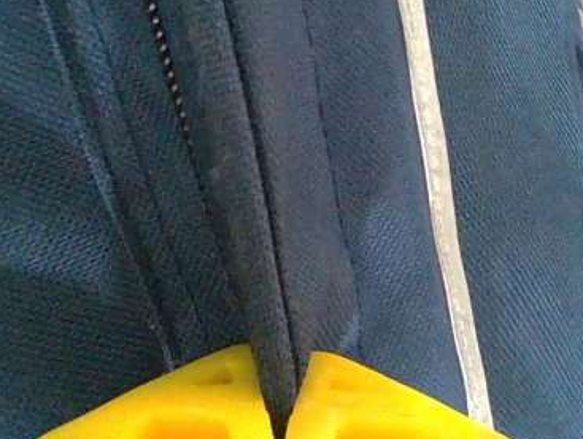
Question: What is the Euclidean distance between the point at (231, 433) and the point at (193, 204)? Report lengths in cm.
Answer: 3.3cm

Question: Can you tell how far the point at (193, 204) is from the camera? Report lengths in cm.
Answer: 8.8cm

Question: camera to the point at (294, 409) longer than camera to the point at (361, 21)?
Answer: No

Question: Need depth of the point at (231, 433) from the camera. Report lengths in cm.
Answer: 7.0cm

Question: depth of the point at (328, 290)
Report lengths in cm.
Answer: 9.6cm

Question: Along the viewing direction, how far away is the point at (56, 369)? Report lengths in cm.
Answer: 9.2cm

Question: Can you measure the point at (294, 409) to the point at (328, 290)? Report lengths in cm.
Answer: 2.6cm

Question: Say the depth of the point at (3, 131). Report lengths in cm.
Answer: 8.6cm

